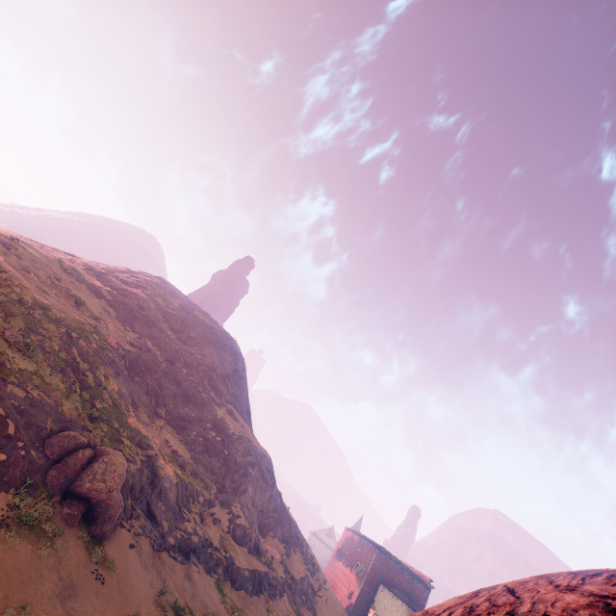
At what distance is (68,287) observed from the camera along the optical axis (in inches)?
1228

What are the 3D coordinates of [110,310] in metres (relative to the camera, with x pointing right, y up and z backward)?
(-23.28, -0.28, -36.25)

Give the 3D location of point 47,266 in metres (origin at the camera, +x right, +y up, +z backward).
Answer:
(-25.70, 4.13, -30.41)

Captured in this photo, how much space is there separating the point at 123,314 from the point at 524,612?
42.6m

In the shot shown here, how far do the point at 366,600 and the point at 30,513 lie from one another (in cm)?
6168

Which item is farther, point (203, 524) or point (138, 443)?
point (203, 524)

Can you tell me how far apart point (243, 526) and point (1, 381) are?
989 inches

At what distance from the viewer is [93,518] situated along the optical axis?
606 inches

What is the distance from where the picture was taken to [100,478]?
15945mm

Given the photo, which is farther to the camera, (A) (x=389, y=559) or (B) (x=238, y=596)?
(A) (x=389, y=559)

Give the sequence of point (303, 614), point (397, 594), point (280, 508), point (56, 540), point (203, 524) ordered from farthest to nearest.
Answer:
point (397, 594) > point (280, 508) > point (303, 614) > point (203, 524) > point (56, 540)

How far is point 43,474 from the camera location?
14656 millimetres

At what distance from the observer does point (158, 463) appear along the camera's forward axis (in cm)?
2339

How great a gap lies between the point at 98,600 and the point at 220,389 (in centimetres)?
3539

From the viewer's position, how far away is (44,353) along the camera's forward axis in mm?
19531

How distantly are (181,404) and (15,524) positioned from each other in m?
24.1

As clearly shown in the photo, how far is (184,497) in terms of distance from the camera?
2456 centimetres

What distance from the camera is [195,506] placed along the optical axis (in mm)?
25656

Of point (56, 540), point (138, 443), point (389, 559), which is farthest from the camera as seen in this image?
point (389, 559)

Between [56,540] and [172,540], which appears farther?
[172,540]

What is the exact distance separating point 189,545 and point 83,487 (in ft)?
35.5

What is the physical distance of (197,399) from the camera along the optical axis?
128 ft

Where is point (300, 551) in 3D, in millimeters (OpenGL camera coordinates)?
(-1028, -34732, -43844)
